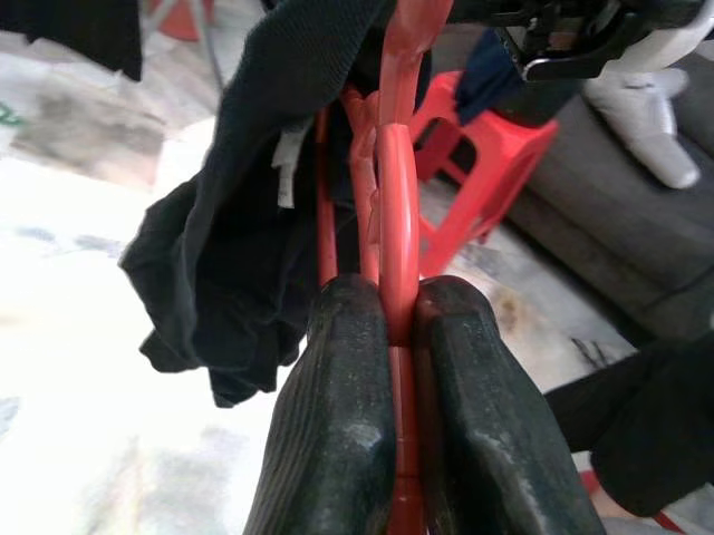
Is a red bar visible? yes
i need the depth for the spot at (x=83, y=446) 70.9 centimetres
